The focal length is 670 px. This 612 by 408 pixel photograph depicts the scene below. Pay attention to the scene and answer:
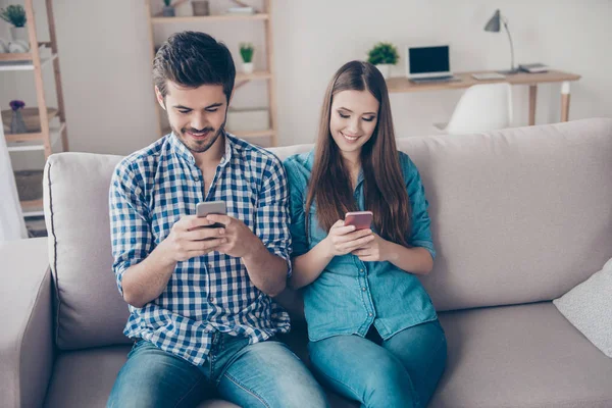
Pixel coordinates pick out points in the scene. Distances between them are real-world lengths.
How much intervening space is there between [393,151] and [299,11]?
2801mm

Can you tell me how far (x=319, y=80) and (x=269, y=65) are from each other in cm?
44

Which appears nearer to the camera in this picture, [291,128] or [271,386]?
[271,386]

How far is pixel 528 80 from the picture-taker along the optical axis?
4062 millimetres

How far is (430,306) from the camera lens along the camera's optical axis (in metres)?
1.61

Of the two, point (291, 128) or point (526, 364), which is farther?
point (291, 128)

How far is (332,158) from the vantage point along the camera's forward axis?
1.65 meters

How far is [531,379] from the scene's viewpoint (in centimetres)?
148

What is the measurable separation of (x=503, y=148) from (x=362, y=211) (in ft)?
1.62

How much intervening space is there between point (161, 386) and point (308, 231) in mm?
513

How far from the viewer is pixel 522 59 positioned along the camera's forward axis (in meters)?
4.50

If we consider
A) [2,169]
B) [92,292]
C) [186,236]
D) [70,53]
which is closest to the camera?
[186,236]

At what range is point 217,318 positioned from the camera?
149 cm

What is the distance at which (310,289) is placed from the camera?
63.7 inches

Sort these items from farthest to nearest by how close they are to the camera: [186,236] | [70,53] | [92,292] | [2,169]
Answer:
[70,53] → [2,169] → [92,292] → [186,236]

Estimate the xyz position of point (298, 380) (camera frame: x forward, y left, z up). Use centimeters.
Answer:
(135, 2, -36)

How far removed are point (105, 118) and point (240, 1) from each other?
112 cm

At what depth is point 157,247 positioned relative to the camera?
138 cm

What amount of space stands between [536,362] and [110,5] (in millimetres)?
3355

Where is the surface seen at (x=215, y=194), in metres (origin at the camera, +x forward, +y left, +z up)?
(1.51, 0.20, 0.02)

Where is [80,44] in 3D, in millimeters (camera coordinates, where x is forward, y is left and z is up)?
(4004, 1360, 961)

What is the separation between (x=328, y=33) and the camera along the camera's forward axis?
4277 millimetres
